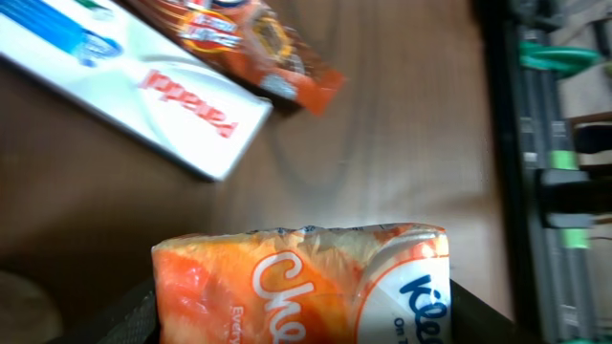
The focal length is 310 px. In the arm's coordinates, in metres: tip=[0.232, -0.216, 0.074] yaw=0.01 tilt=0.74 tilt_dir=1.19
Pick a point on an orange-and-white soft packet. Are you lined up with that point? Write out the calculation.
Orange-and-white soft packet: at (311, 285)
Where the gripper would land if lowered straight down: (305, 282)
Gap right in the picture ~ -0.006 m
Gap up in the picture ~ 0.002 m
Picture right, in the arm's axes = (cos(yaw), sin(yaw)) = (cos(0.01), sin(0.01)) = (1.000, 0.010)
Picture up, in the arm's axes = (-sin(yaw), cos(yaw)) = (-0.010, 1.000)
Move = gap right * picture right + gap up * picture up = -0.006 * (1.000, 0.010) + 0.002 * (-0.010, 1.000) = (-0.006, 0.002) m
Target = tip + move = (0.232, -0.216) + (-0.006, 0.002) = (0.226, -0.214) m
Length of the move = sqrt((-0.006)**2 + 0.002**2) = 0.006 m
Lined up (within 0.02 m)? 0.006 < 0.02, so yes
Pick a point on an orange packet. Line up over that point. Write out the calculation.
Orange packet: at (230, 32)
Where the gripper would land if lowered straight down: (305, 282)
Gap right in the picture ~ -0.024 m
Gap up in the picture ~ 0.124 m
Picture right, in the arm's axes = (cos(yaw), sin(yaw)) = (cos(0.01), sin(0.01)) = (1.000, 0.010)
Picture up, in the arm's axes = (-sin(yaw), cos(yaw)) = (-0.010, 1.000)
Move = gap right * picture right + gap up * picture up = -0.024 * (1.000, 0.010) + 0.124 * (-0.010, 1.000) = (-0.025, 0.124) m
Target = tip + move = (0.232, -0.216) + (-0.025, 0.124) = (0.207, -0.092) m
Length of the move = sqrt((-0.025)**2 + 0.124**2) = 0.126 m
Lined up before moving (within 0.02 m)? 0.126 >= 0.02, so no
